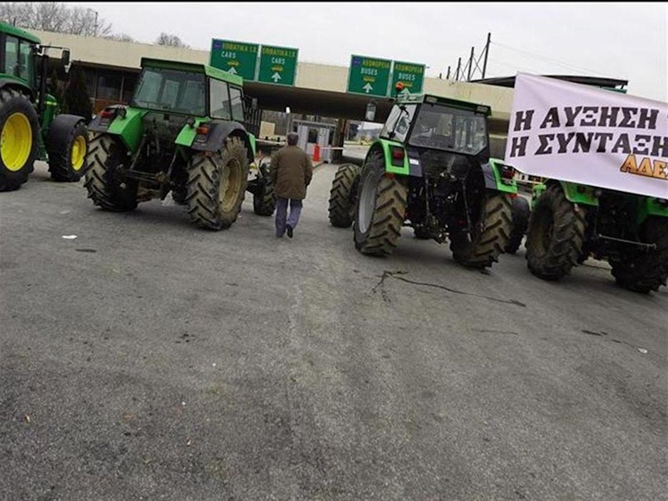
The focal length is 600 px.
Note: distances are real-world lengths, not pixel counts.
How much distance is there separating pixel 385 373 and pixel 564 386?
1505mm

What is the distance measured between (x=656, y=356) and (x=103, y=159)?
24.5ft

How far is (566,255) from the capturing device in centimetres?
856

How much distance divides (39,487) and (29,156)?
28.7 feet

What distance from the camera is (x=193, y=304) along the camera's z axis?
541 centimetres

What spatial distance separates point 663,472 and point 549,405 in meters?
0.86

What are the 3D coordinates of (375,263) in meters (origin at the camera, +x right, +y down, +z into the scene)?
(0.58, 0.17, 8.29)

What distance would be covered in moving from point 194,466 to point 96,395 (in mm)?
913

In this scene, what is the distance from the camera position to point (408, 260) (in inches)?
348

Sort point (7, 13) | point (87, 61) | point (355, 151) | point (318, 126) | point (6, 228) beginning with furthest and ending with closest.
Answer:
point (355, 151)
point (318, 126)
point (87, 61)
point (7, 13)
point (6, 228)

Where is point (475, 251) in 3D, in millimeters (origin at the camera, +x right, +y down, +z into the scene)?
(2031, 8, 8562)

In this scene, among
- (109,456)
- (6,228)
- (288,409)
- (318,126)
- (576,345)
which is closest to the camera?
(109,456)

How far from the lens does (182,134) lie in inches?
329

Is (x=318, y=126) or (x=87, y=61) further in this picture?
(x=318, y=126)

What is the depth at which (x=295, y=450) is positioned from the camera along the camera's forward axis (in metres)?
3.32

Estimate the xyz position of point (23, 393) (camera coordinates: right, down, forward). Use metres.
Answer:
(-1.83, 0.85, 3.52)

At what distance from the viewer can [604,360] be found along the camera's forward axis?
223 inches

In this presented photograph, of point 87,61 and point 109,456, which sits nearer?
point 109,456

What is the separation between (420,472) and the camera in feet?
10.8

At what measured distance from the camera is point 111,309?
5035 millimetres

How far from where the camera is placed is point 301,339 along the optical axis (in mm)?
4906

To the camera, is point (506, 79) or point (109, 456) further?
point (506, 79)

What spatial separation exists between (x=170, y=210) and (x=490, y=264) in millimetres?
5352
